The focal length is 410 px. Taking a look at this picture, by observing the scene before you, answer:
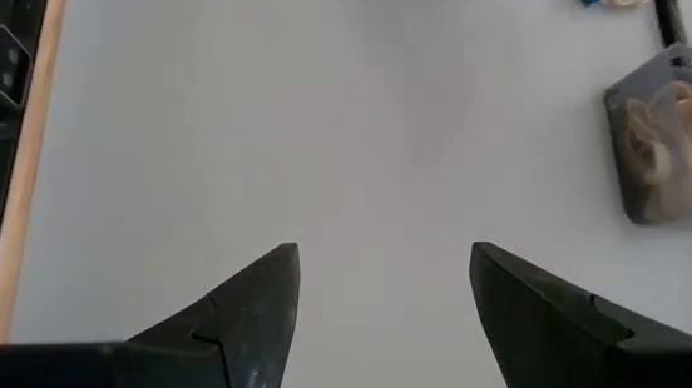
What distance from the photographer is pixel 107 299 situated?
282mm

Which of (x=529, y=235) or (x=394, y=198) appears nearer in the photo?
(x=394, y=198)

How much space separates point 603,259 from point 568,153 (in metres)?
0.122

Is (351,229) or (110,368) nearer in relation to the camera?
(110,368)

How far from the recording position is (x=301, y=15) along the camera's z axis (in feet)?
1.275

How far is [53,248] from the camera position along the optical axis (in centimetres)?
28.0

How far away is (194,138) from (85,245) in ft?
0.362

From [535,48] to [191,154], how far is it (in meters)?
0.408

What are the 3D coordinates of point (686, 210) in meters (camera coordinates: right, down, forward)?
(0.345, 0.017, 0.407)

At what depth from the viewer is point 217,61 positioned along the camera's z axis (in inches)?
13.80

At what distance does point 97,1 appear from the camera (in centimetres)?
33.0

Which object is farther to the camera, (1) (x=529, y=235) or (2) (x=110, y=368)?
(1) (x=529, y=235)

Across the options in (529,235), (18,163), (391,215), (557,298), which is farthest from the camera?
(529,235)

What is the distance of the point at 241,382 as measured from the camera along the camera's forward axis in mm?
65

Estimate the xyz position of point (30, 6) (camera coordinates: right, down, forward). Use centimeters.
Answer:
(-24.1, -14.3, 31.1)

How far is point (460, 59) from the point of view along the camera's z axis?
43.9 centimetres

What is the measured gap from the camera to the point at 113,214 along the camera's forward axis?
0.973ft

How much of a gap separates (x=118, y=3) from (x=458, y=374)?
0.424 meters

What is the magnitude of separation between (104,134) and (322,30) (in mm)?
213

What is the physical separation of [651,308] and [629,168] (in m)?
0.156

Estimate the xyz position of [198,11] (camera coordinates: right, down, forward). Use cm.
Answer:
(-12.9, -16.0, 35.6)

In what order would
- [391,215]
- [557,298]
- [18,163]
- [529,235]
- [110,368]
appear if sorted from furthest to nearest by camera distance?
[529,235] > [391,215] > [18,163] > [557,298] > [110,368]

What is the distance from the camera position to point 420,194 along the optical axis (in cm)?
38.2
